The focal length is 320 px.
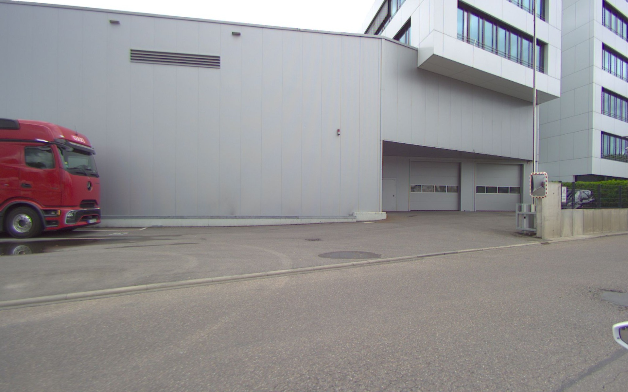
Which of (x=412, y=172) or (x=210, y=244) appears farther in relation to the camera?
(x=412, y=172)

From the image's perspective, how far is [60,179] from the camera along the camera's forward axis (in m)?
10.9

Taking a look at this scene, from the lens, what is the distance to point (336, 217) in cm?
1591

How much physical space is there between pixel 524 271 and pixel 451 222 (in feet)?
26.5

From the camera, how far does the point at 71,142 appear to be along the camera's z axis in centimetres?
1175

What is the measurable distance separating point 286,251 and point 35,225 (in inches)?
359

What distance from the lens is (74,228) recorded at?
1297 cm

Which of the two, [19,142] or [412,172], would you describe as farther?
[412,172]

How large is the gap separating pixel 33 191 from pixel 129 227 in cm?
350

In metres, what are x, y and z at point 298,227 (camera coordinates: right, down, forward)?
(-0.75, 1.17, 13.37)

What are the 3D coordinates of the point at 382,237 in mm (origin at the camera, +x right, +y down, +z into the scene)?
(2154, 1228, 10538)

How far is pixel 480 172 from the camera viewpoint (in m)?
24.6

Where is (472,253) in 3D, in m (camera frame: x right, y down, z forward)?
(4.09, 1.38, 8.42)

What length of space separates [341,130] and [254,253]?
1033 centimetres

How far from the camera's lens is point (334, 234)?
1139cm

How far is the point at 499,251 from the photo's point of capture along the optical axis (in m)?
8.69

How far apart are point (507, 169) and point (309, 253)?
23141 millimetres

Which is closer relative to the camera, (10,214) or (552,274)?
(552,274)

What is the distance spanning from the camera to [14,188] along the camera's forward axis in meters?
10.7

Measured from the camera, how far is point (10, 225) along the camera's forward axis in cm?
1067

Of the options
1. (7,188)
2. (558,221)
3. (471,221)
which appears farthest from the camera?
(471,221)

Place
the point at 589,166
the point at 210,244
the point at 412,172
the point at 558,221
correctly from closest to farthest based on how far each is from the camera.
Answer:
1. the point at 210,244
2. the point at 558,221
3. the point at 412,172
4. the point at 589,166

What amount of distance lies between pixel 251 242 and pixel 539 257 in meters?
7.57
